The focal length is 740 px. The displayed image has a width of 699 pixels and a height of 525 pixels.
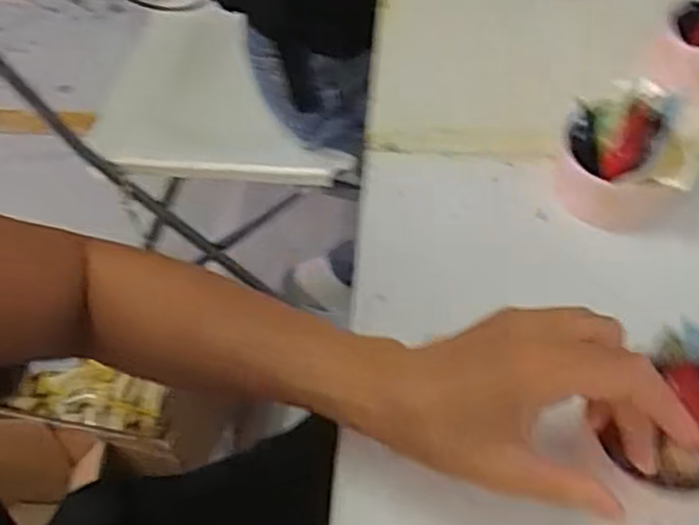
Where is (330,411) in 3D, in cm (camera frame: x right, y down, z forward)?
(-0.9, 7.2, 35.4)

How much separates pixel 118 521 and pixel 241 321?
0.842 ft

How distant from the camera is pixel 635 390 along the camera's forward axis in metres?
0.292

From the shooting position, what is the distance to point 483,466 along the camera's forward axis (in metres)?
0.316

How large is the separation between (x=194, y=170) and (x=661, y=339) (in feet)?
2.575

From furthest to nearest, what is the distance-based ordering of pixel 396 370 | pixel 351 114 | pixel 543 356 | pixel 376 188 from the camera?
pixel 351 114
pixel 376 188
pixel 396 370
pixel 543 356

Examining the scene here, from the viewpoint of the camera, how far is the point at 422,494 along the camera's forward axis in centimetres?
38.3

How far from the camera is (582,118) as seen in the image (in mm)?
498

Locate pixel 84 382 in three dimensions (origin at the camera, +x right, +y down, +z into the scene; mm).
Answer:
(-420, 191, 1185)

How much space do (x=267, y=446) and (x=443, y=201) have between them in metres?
0.272

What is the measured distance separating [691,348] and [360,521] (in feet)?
0.612

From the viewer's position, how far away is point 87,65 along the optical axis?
75.15 inches

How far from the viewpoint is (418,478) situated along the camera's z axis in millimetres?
387

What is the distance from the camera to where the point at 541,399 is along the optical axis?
0.997 feet

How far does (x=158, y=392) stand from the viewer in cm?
119.2

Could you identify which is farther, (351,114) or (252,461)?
(351,114)

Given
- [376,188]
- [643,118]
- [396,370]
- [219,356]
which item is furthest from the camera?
[376,188]

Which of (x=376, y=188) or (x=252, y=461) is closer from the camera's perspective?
(x=376, y=188)

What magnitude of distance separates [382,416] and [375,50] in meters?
0.407

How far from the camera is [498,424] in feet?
1.018

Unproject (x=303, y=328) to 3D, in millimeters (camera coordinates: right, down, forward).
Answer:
(-23, 34, 377)

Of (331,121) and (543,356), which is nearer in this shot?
(543,356)

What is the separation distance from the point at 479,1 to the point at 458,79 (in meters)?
0.117
